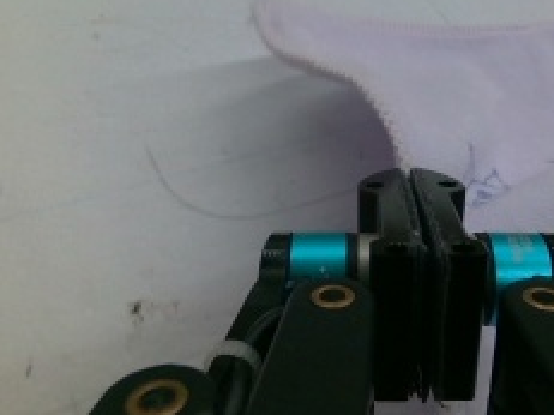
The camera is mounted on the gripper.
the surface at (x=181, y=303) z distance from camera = 0.148 metres
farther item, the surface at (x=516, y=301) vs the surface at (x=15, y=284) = the surface at (x=15, y=284)
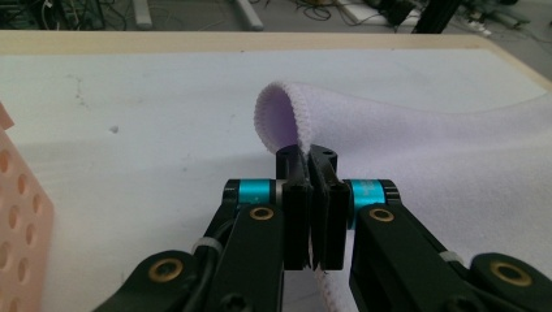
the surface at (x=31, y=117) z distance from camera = 0.186 metres
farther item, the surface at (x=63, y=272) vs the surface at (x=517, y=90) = the surface at (x=517, y=90)
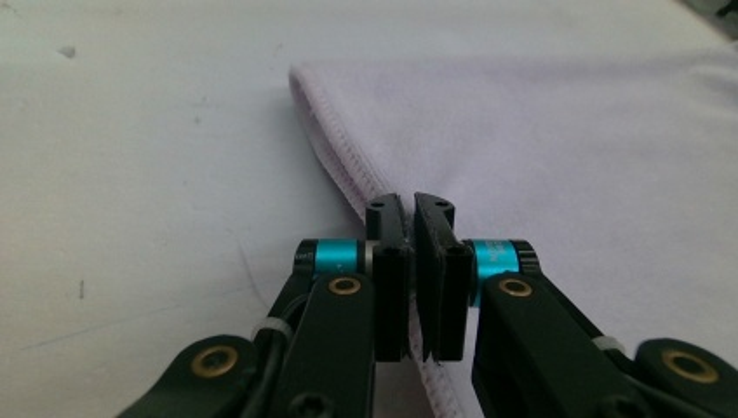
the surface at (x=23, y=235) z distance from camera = 0.106 metres
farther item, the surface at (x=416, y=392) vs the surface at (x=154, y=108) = the surface at (x=154, y=108)
